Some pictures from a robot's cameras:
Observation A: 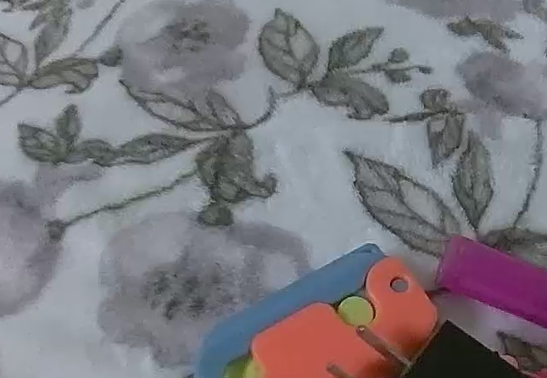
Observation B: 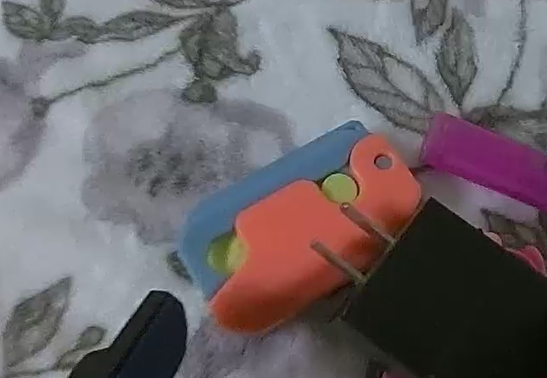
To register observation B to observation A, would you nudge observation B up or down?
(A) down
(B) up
(A)

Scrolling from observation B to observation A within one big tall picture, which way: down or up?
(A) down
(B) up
(B)

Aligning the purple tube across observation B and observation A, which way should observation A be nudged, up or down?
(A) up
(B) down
(A)

